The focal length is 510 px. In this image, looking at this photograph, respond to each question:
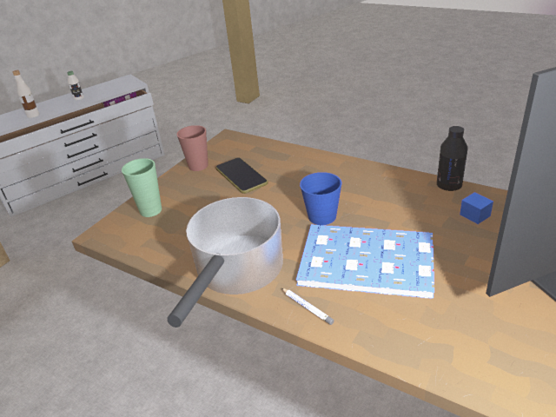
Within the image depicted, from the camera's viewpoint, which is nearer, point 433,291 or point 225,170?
point 433,291

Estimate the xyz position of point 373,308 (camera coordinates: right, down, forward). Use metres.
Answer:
(0.159, 0.168, 0.853)

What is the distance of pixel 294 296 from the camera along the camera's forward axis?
878mm

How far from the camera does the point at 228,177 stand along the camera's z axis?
3.982 ft

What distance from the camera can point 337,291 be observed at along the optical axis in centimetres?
89.3

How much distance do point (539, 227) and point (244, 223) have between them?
53.7 cm

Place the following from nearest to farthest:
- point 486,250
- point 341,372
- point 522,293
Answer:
point 522,293
point 486,250
point 341,372

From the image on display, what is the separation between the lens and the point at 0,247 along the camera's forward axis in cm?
229.2

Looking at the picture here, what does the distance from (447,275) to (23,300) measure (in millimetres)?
1863

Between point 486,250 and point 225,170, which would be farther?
point 225,170

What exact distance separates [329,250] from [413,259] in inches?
6.07

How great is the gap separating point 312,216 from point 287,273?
0.15m

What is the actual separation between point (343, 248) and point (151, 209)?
43.5 centimetres

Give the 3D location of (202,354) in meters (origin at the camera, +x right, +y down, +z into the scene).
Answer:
(-0.270, 0.522, 1.827)

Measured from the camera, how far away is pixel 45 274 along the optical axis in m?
2.25

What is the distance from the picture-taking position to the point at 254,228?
3.347 feet

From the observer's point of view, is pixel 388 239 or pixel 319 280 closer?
pixel 319 280

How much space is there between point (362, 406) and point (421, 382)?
3.127 ft

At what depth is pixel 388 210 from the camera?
1.07 metres

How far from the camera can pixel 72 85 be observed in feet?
8.68

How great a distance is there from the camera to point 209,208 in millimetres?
977

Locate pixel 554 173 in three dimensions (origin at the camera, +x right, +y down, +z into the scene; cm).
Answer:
(34.4, -4.4, 63.3)

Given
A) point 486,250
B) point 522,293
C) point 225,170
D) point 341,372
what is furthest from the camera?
point 341,372
